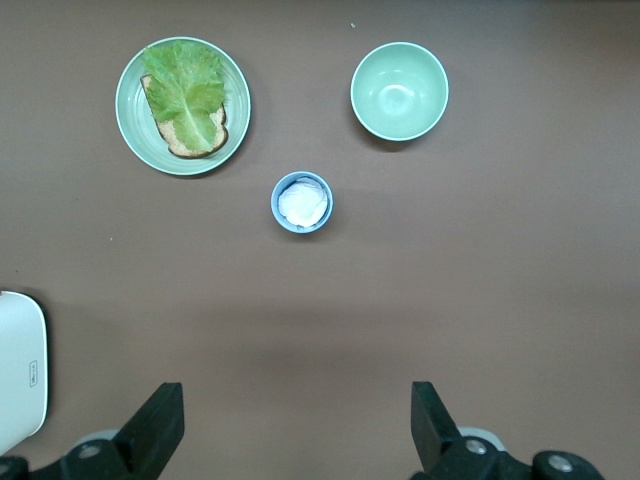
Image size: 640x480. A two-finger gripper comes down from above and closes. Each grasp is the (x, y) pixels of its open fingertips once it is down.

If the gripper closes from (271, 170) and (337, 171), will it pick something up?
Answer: No

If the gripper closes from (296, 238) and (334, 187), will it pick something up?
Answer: Yes

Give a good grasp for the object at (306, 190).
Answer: [[270, 190], [336, 193]]

